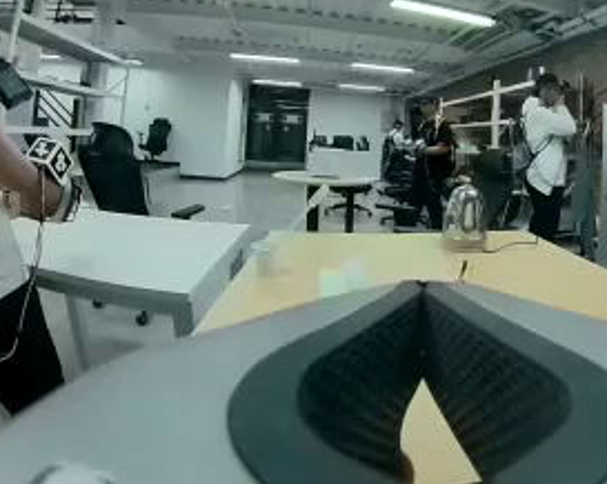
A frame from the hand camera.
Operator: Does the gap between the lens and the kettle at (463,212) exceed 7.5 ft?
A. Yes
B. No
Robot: B. No
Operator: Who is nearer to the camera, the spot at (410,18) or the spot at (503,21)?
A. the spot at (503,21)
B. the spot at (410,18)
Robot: A. the spot at (503,21)
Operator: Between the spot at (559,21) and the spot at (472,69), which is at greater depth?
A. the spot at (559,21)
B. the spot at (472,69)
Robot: B. the spot at (472,69)
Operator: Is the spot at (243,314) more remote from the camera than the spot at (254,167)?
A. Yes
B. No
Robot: B. No
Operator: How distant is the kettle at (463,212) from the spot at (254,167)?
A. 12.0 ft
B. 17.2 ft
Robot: B. 17.2 ft
